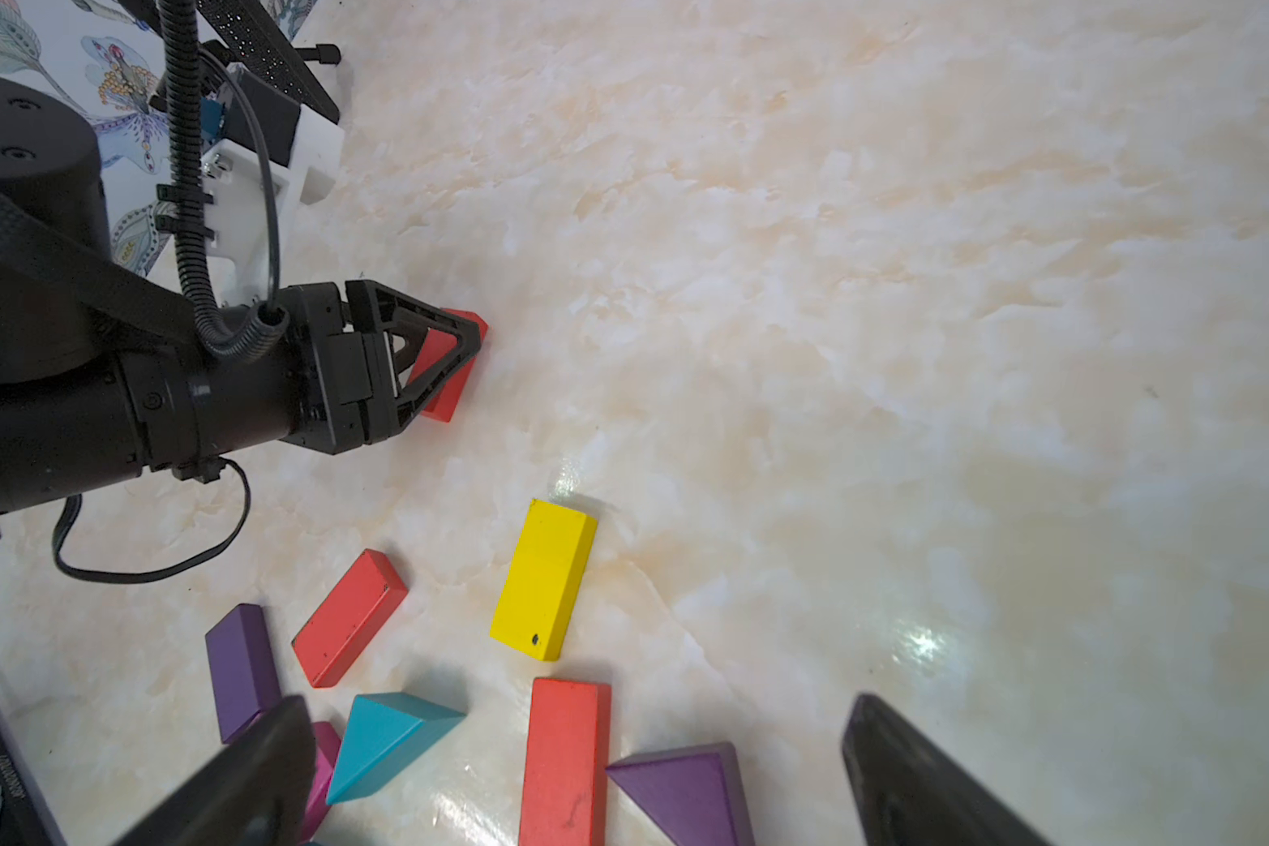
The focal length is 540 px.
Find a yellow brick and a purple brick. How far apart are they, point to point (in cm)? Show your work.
Yellow brick: at (533, 614), depth ~ 23.7 cm
Purple brick: at (246, 689), depth ~ 28.9 cm
Offset in the image plane ~ 16.5 cm
Depth offset = 28.9 - 23.7 = 5.2 cm
Straight-line distance = sqrt(offset in the image plane**2 + depth offset**2) = sqrt(16.5**2 + 5.2**2) = 17.3 cm
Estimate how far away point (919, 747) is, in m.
0.075
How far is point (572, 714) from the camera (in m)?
0.214
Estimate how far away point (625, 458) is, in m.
0.261
